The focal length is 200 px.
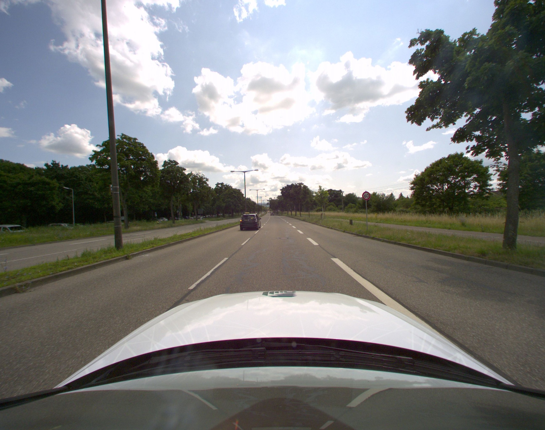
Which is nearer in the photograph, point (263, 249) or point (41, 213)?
point (263, 249)

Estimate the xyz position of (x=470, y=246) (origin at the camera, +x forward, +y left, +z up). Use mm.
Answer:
(7537, -7193, -1187)

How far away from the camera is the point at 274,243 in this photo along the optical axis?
1066 cm

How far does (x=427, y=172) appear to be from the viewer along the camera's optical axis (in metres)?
35.3

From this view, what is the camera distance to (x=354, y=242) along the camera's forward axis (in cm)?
1086

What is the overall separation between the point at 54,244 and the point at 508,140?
26.0 metres

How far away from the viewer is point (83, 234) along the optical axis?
18834 mm

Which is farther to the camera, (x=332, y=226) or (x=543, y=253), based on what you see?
(x=332, y=226)

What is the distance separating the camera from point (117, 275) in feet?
17.4

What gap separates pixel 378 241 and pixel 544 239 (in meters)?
6.42

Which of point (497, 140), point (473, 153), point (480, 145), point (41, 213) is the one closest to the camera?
point (497, 140)

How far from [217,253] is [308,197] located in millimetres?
36350

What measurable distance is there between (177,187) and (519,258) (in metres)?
39.5

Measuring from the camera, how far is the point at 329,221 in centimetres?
2448

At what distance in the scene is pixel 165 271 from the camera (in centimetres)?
561

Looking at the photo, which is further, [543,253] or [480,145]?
[480,145]

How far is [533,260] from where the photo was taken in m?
5.66

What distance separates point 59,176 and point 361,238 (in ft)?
196

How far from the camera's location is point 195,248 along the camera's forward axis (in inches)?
369

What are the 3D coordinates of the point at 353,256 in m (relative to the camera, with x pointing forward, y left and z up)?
(7.39, -2.82, -1.51)

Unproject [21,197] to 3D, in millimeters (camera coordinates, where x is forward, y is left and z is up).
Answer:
(34204, 42702, 2667)

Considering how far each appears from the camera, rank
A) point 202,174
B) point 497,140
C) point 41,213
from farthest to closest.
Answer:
1. point 202,174
2. point 41,213
3. point 497,140

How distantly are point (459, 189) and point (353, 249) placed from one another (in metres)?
36.2
